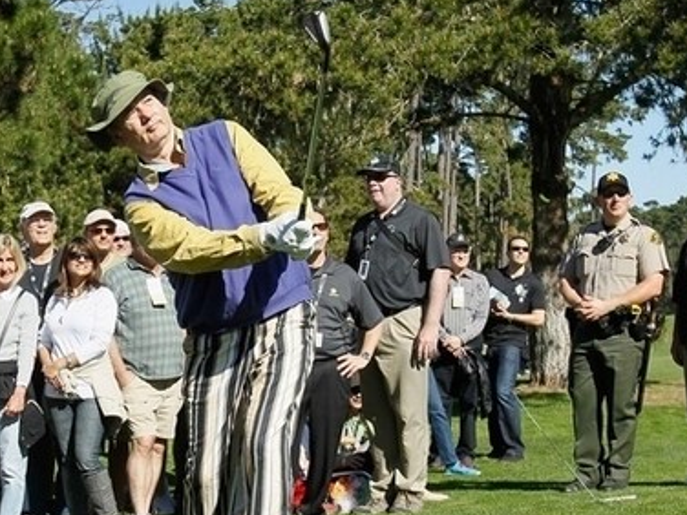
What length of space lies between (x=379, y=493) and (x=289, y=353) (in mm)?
4366

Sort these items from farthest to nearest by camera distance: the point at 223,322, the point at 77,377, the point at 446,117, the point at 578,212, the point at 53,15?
1. the point at 578,212
2. the point at 446,117
3. the point at 53,15
4. the point at 77,377
5. the point at 223,322

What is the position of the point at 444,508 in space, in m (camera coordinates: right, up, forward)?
(0.68, -1.69, 10.21)

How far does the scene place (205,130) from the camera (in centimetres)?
612

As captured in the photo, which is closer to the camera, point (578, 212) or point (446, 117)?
point (446, 117)

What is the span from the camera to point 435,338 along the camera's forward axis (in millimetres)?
9639

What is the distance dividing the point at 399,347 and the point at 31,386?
2.43 m

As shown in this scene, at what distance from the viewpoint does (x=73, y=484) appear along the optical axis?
9508 mm

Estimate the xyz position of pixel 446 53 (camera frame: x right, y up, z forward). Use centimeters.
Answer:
(146, 288, 2159)

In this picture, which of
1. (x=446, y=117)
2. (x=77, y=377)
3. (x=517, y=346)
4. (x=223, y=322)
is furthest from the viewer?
(x=446, y=117)

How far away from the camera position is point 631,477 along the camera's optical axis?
1201cm

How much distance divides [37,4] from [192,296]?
15.3 meters

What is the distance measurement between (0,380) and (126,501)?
122cm

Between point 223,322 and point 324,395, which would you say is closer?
point 223,322

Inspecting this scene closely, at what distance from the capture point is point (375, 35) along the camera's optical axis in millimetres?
21628

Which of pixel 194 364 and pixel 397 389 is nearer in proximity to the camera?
pixel 194 364

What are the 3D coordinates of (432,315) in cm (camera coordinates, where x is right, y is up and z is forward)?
(57, -37, 972)

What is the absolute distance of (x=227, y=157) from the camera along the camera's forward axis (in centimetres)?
605

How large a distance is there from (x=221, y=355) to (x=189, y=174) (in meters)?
0.73

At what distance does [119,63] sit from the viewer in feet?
153

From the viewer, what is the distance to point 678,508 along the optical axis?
8561 millimetres

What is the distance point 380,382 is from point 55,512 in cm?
240

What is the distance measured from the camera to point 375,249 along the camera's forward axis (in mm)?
10021
